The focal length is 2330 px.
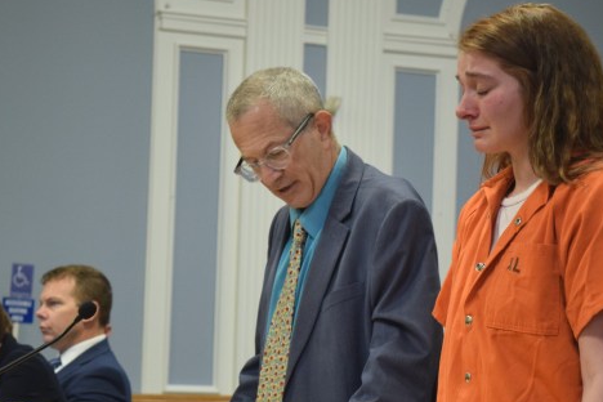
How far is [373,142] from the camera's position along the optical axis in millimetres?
13579

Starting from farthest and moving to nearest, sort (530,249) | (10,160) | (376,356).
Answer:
1. (10,160)
2. (376,356)
3. (530,249)

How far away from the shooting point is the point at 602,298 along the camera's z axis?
3.19 meters

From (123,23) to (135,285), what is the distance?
1439 mm

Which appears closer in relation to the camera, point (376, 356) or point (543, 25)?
point (543, 25)

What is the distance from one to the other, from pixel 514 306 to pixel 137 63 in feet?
31.6

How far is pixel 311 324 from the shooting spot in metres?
4.35

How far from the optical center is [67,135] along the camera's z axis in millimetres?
12641

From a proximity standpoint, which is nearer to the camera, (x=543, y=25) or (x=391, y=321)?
(x=543, y=25)

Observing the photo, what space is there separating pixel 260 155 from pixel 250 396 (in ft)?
1.76

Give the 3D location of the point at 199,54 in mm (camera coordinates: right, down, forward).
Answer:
(-572, -816, 13050)

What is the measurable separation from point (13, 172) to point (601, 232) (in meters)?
9.41

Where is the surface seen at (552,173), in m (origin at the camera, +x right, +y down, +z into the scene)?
(0.36, -0.04, 3.36)

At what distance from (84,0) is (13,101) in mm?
704

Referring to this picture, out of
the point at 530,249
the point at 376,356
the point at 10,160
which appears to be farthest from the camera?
the point at 10,160

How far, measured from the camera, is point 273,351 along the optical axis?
4462 millimetres

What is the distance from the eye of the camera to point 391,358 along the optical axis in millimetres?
4084

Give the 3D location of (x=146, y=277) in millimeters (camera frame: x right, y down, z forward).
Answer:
(-853, 421, 12827)

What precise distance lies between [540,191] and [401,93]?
10496 millimetres

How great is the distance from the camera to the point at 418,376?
4.13m

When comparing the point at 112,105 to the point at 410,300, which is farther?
the point at 112,105

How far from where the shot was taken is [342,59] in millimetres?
13538

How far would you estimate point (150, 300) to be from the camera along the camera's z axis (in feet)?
41.9
